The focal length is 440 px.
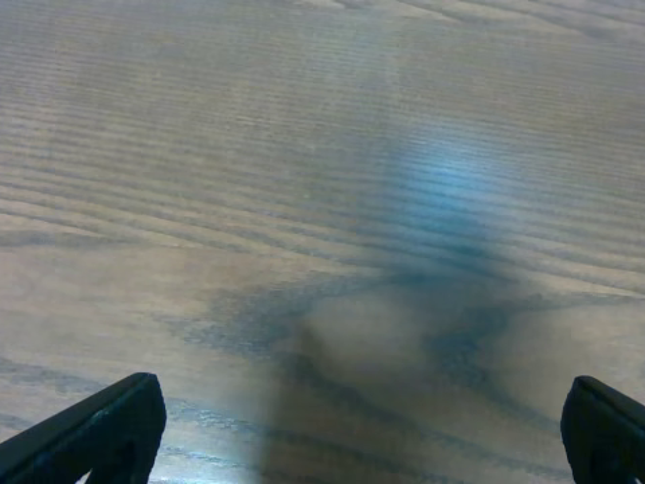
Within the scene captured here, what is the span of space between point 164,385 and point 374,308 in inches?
3.83

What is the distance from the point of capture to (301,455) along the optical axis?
0.588ft

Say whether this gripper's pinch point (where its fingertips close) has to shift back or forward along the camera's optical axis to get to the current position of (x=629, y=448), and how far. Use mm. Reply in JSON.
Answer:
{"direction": "back", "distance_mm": 26}

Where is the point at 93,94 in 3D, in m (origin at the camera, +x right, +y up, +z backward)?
(-0.131, 0.084, -0.260)

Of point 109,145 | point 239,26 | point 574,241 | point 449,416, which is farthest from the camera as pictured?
point 239,26

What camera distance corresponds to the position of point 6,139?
0.249m

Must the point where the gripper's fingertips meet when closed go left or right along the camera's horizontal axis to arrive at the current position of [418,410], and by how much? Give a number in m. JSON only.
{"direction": "right", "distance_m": 0.034}

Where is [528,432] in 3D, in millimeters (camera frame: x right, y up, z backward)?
(88, -81, -178)

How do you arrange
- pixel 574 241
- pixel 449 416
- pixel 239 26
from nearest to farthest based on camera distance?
pixel 449 416
pixel 574 241
pixel 239 26

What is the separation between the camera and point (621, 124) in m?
0.241

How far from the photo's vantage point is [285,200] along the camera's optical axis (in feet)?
0.747

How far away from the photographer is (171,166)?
23.8 centimetres

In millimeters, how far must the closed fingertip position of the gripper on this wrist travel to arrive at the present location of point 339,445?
99

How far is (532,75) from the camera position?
25.8 cm

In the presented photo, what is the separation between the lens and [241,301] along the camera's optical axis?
207 millimetres

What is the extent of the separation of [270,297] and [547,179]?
0.524 feet

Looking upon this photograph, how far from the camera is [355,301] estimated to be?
20.4 cm

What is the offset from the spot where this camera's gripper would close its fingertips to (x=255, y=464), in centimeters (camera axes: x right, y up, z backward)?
(-3.4, -5.6, -8.4)

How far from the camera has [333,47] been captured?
10.65 inches

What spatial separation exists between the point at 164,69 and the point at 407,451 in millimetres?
246

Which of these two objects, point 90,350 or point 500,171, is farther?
point 500,171

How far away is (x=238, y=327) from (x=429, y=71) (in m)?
0.185

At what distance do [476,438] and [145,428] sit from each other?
0.459ft

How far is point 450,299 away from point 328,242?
0.065 meters

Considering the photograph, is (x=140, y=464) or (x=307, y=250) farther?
(x=307, y=250)

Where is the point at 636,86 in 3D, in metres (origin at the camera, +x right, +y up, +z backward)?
(0.194, 0.096, -0.252)

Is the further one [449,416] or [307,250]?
[307,250]
